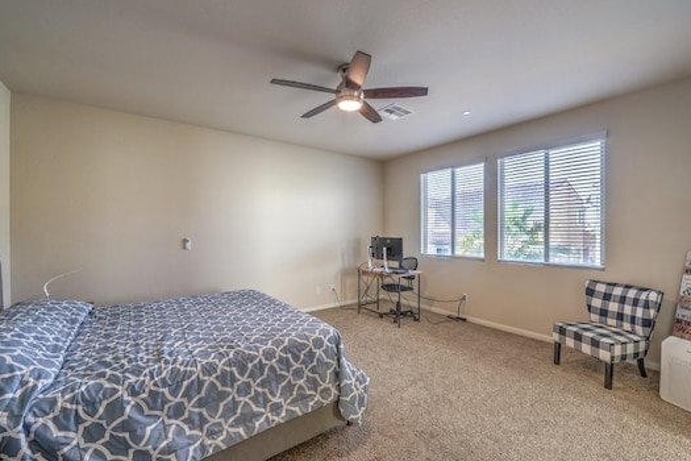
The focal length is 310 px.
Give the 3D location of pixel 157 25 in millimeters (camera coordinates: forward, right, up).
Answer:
(2131, -1185, 1305)

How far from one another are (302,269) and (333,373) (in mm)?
3042

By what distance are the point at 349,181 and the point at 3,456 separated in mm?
4720

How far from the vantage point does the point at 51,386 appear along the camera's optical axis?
142cm

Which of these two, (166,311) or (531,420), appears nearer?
(531,420)

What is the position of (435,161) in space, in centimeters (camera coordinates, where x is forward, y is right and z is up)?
(489, 144, 109)

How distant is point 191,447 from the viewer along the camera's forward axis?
1501 millimetres

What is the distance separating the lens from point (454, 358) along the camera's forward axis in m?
3.08

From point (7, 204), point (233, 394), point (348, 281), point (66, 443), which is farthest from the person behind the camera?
point (348, 281)

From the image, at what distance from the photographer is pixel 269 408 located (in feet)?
5.67

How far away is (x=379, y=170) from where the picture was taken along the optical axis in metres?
5.81

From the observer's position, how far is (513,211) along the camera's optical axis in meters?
3.86

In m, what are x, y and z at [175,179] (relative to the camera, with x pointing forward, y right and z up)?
(3.95, -2.01, 0.60)

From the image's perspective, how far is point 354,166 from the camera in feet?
18.0

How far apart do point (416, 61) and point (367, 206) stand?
11.0 ft

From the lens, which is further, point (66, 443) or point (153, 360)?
point (153, 360)

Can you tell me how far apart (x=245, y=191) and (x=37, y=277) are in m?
2.22

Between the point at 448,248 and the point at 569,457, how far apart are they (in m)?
3.26

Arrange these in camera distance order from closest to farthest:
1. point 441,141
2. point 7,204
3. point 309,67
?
point 309,67
point 7,204
point 441,141

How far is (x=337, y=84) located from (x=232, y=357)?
7.67 ft

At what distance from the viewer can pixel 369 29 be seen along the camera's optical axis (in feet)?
6.82

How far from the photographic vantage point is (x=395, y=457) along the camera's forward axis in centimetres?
179

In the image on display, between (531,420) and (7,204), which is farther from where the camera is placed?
(7,204)
